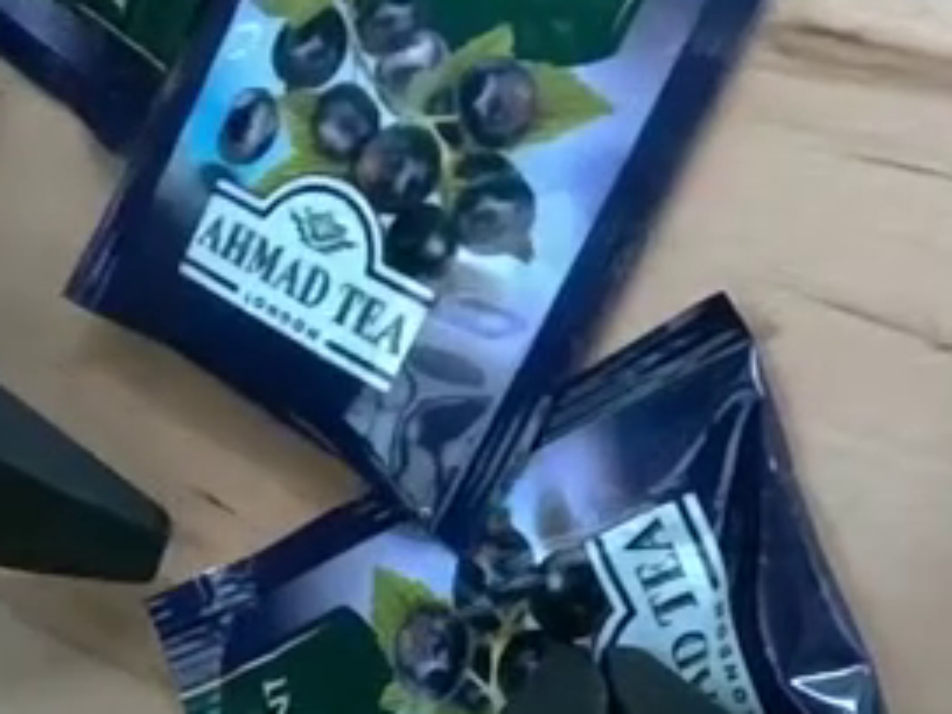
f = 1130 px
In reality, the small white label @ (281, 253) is 15 millimeters wide.
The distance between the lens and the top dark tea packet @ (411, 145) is 104 millimeters.
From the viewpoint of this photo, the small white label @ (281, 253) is 109 millimeters away.
